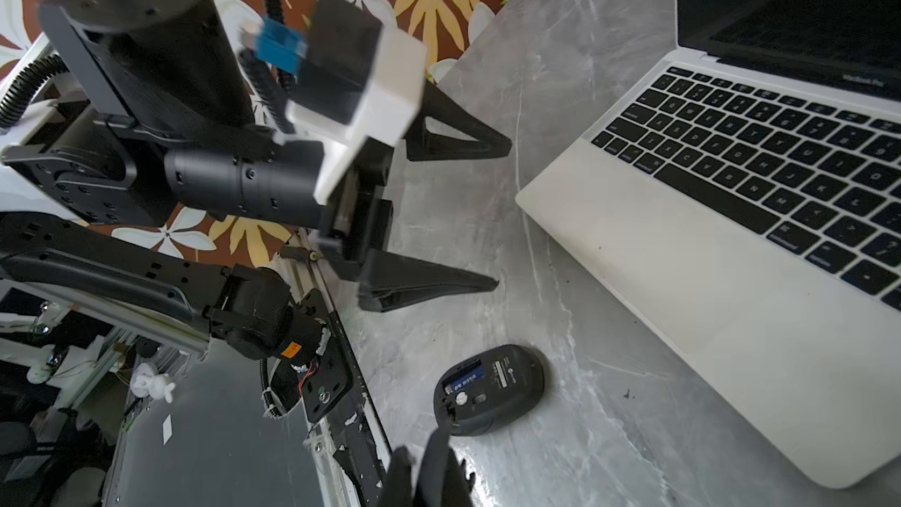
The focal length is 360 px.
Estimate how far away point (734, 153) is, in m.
0.286
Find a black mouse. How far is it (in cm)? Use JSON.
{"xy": [488, 390], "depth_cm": 29.6}
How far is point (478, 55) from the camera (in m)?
0.632
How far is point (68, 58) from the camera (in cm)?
17.5
